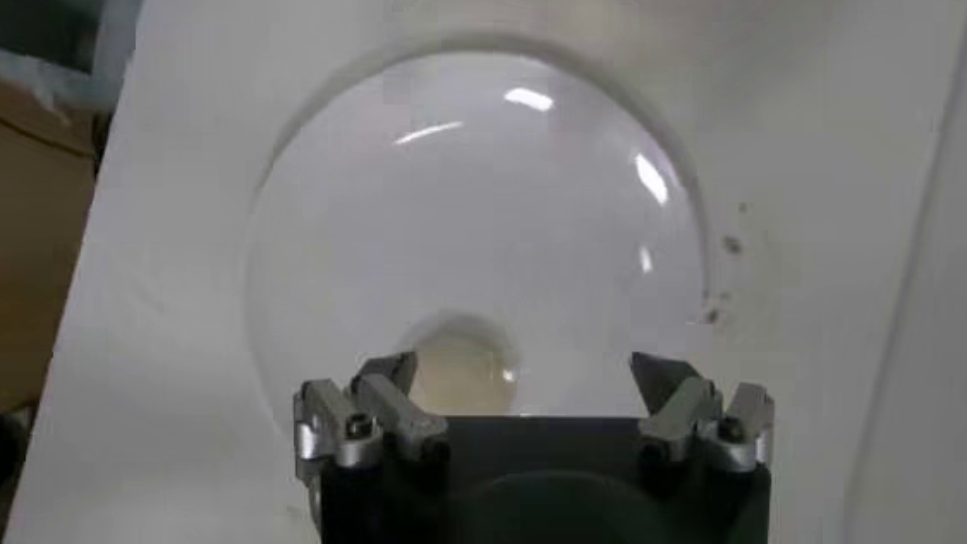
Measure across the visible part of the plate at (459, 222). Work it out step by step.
Real span: about 30.5 cm
Edge pixels: (251, 232), (698, 234)
Span in pixels = sqrt((698 - 251)^2 + (234 - 232)^2) = 447 px
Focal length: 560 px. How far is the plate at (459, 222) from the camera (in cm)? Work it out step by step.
Depth = focal length * real span / span in pixels = 560 * 30.5 / 447 = 38.2 cm
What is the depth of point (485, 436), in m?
0.157
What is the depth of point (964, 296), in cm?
40.2
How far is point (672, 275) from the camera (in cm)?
40.7
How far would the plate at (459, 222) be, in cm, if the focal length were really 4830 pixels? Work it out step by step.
Depth = focal length * real span / span in pixels = 4830 * 30.5 / 447 = 329.6 cm
